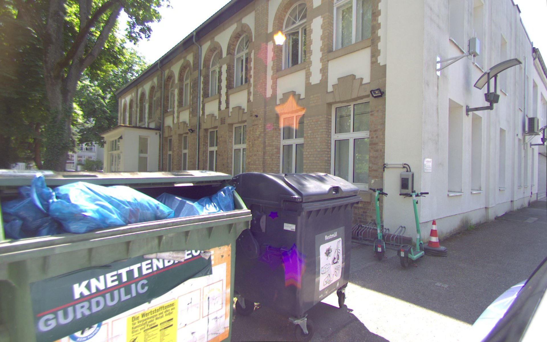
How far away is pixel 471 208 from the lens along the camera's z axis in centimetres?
799

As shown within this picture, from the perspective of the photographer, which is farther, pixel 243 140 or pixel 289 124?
pixel 243 140

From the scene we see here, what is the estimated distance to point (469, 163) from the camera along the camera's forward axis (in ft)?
25.8

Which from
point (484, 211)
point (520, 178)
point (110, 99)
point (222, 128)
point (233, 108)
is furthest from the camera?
point (110, 99)

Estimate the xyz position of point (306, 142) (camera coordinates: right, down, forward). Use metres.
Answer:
(1.09, -0.70, 8.31)

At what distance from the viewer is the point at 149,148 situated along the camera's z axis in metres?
16.9

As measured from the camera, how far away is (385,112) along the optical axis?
6.54m

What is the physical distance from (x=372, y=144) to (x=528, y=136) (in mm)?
13135

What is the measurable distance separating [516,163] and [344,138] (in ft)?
31.8

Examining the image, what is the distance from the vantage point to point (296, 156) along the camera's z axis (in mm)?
8985

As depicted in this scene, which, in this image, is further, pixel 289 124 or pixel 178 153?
pixel 178 153

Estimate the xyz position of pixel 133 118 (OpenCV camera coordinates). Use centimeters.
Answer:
(-1030, -359, 2133)

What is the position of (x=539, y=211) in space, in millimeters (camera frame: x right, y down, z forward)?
(11562, 1828, 12145)

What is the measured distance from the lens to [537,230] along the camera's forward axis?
7853 mm

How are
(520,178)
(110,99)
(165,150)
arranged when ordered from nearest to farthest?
(520,178) < (165,150) < (110,99)

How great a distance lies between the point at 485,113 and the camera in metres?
8.98

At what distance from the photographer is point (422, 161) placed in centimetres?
582

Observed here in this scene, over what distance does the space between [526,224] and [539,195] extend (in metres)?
14.1

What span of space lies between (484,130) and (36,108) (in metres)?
16.8

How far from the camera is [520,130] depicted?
41.3ft

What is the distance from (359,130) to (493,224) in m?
5.47

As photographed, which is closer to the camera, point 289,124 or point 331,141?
point 331,141

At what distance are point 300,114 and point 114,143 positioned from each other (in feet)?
47.0
